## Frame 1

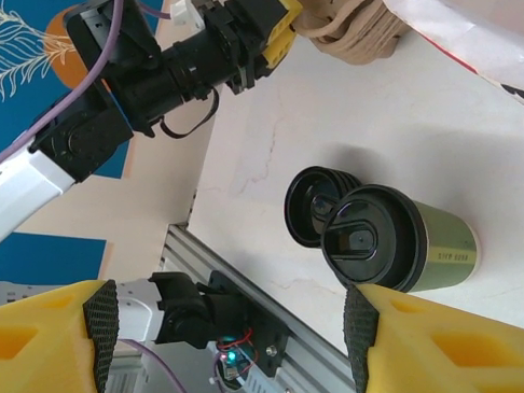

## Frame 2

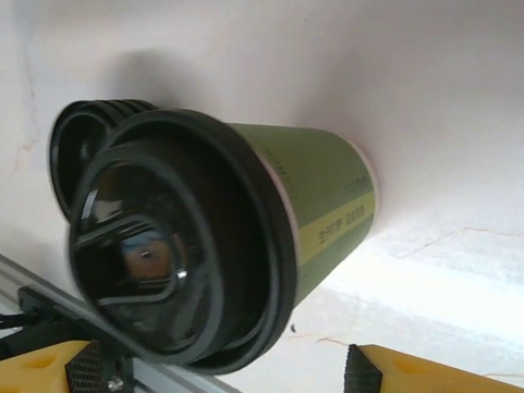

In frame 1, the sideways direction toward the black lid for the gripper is right.
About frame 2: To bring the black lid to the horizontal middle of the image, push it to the right.
